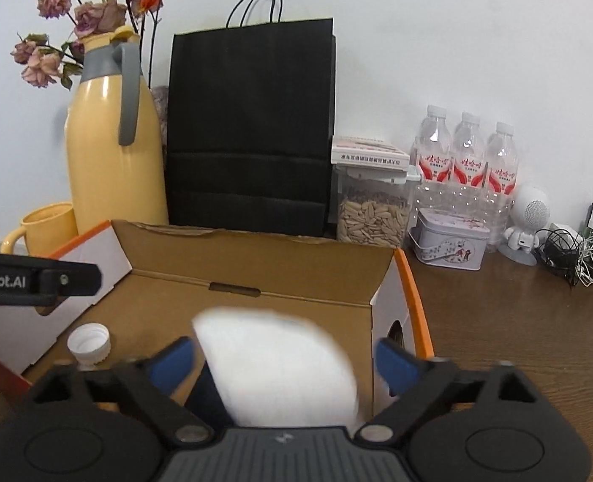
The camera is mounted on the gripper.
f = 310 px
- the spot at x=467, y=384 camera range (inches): 2.9
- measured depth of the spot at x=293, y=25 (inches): 13.9
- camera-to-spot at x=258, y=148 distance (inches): 17.0
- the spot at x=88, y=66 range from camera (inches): 11.6
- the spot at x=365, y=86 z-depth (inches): 18.6
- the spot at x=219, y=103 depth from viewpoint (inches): 16.6
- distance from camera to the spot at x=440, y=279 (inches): 15.1
